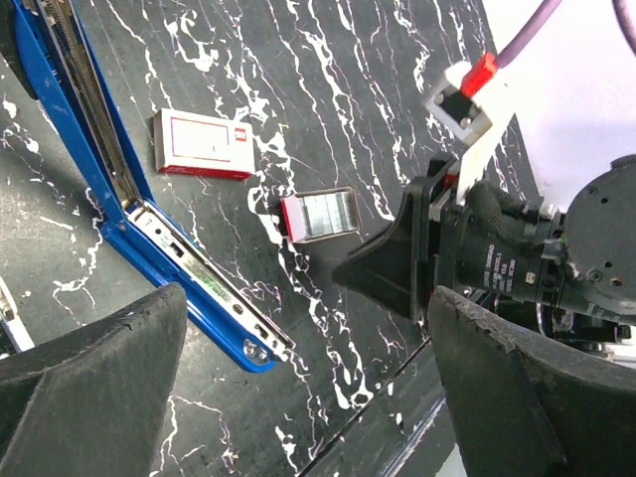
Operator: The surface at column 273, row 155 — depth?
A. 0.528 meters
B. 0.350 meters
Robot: B
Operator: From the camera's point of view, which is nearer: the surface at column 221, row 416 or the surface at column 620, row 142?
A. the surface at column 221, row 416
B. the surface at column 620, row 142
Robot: A
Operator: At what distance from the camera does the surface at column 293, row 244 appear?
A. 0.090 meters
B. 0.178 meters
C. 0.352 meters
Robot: C
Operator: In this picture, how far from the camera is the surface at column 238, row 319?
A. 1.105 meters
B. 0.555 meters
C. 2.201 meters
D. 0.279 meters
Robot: D
